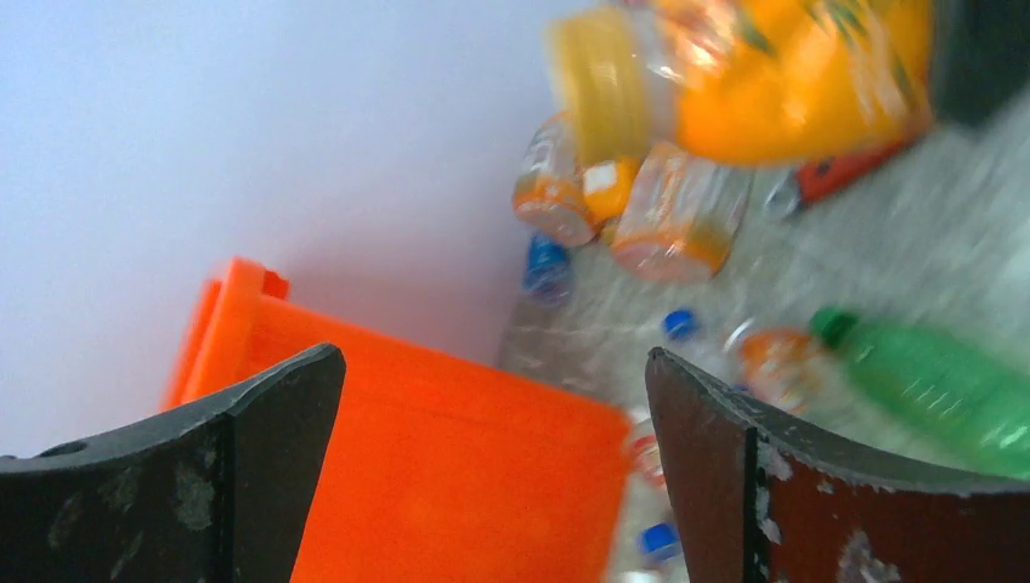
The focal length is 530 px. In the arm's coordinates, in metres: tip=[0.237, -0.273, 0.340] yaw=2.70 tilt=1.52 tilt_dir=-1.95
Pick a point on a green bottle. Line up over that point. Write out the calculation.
Green bottle: pixel (938, 383)
Spot straight below the gripper: (903, 515)
Gap right in the image ≈ 0.056 m
Gap up in the image ≈ 0.051 m
Image right, in the arm's axes = (cos(yaw), sin(yaw)) = (cos(2.70), sin(2.70)) = (-0.904, 0.427)
Image up, in the arm's axes = (-sin(yaw), cos(yaw)) = (-0.427, -0.904)
Move = gap right * image right + gap up * image up = 0.056 * (-0.904, 0.427) + 0.051 * (-0.427, -0.904) = (-0.072, -0.022) m
Goal = tip + move = (0.237, -0.273) + (-0.072, -0.022) = (0.165, -0.295) m
Length of the move = sqrt((-0.072)^2 + (-0.022)^2) = 0.075 m
Lined up before the move (within 0.02 m)? 0.075 >= 0.02, so no
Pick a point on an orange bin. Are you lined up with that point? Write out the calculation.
Orange bin: pixel (477, 467)
Spot straight below the gripper: (903, 515)
Gap right in the image ≈ -0.224 m
Gap up in the image ≈ 0.049 m
Image right, in the arm's axes = (cos(yaw), sin(yaw)) = (cos(2.70), sin(2.70)) = (-0.904, 0.427)
Image up, in the arm's axes = (-sin(yaw), cos(yaw)) = (-0.427, -0.904)
Move = gap right * image right + gap up * image up = -0.224 * (-0.904, 0.427) + 0.049 * (-0.427, -0.904) = (0.182, -0.140) m
Goal = tip + move = (0.237, -0.273) + (0.182, -0.140) = (0.419, -0.413) m
Length of the move = sqrt(0.182^2 + (-0.140)^2) = 0.230 m
Lined up (within 0.02 m)? 0.230 >= 0.02, so no
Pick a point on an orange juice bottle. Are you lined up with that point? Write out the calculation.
Orange juice bottle: pixel (688, 199)
Spot straight below the gripper: (903, 515)
Gap right in the image ≈ -0.057 m
Gap up in the image ≈ 0.272 m
Image right, in the arm's axes = (cos(yaw), sin(yaw)) = (cos(2.70), sin(2.70)) = (-0.904, 0.427)
Image up, in the arm's axes = (-sin(yaw), cos(yaw)) = (-0.427, -0.904)
Move = gap right * image right + gap up * image up = -0.057 * (-0.904, 0.427) + 0.272 * (-0.427, -0.904) = (-0.065, -0.270) m
Goal = tip + move = (0.237, -0.273) + (-0.065, -0.270) = (0.172, -0.543) m
Length of the move = sqrt((-0.065)^2 + (-0.270)^2) = 0.278 m
Lined up (within 0.02 m)? 0.278 >= 0.02, so no
